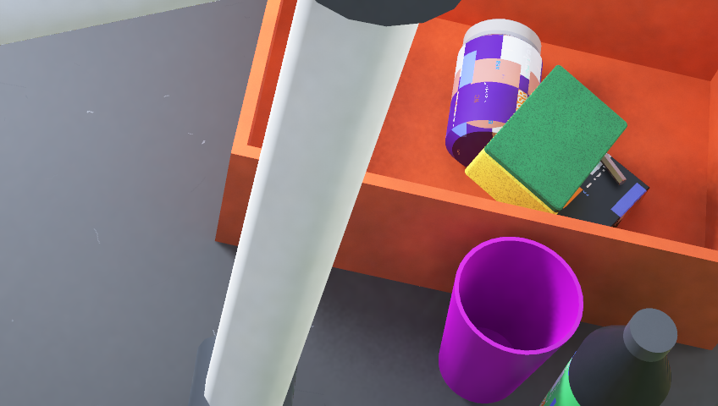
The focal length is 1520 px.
The camera's distance to the jar at (490, 84) is greater than its distance to the bottle at (620, 365) by 0.209 m.
The actual distance between the cup at (510, 313) and the sponge at (547, 145) is close to 0.123 m.
Relative to the camera, the sponge at (547, 145) sits at a depth of 1.082 m.
The distance between the lens and the cup at (510, 313) is 1.091 m.
The range from the camera to pixel (647, 204) is 1.197 m.
By my estimate, pixel (267, 91) is 1.190 m from the camera.
Relative to the camera, pixel (435, 54) sits at a depth of 1.237 m.
The camera depth at pixel (409, 153) is 1.183 m.
